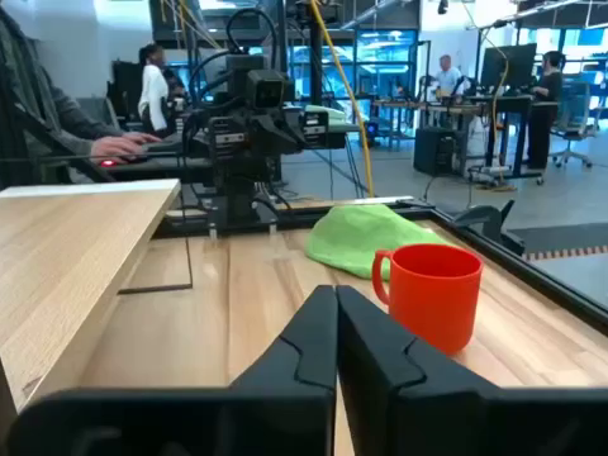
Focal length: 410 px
Query: How far back from the lens is the spot at pixel <538, 250> (cm)?
Result: Approximately 264.7 centimetres
Query: What's the spatial distance between the spot at pixel <455, 198> and the spot at pixel <538, 250> (cm)?
Result: Approximately 114.6 centimetres
Query: Is the spot at pixel <431, 267> less than 80 centimetres from the camera?
Result: Yes
Query: camera to the spot at pixel <454, 243> distance pls
In cm, please.
Result: Approximately 69.3 centimetres
Query: If I'm looking through this camera, how far away is the spot at pixel <455, 198> (cm)?
Result: Approximately 370.4 centimetres
Query: Find the distance between the spot at pixel <509, 105> and the camera. In cm, please.
Result: Approximately 418.0 centimetres
Query: What is the distance between the camera and the spot at pixel <389, 395> (cm)?
Result: Approximately 6.2 centimetres
